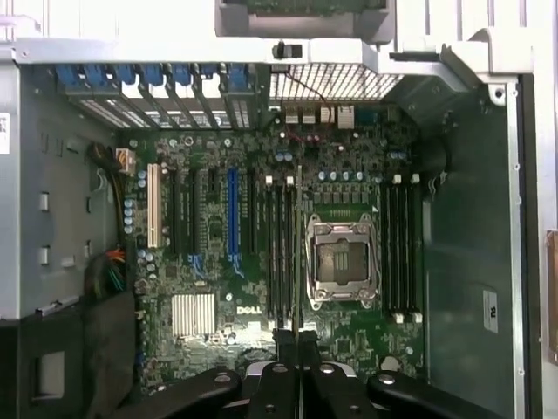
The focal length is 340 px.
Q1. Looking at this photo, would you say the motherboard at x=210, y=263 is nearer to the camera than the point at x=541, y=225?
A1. No.

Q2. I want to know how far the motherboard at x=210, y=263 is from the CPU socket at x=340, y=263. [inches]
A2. Around 5.5 in.

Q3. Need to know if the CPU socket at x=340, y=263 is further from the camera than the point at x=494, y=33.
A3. Yes.

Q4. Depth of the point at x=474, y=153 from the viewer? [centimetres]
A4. Roughly 27.7 cm.

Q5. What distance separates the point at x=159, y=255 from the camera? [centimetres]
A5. Around 36.5 cm.

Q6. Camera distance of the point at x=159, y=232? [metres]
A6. Approximately 0.356 m.

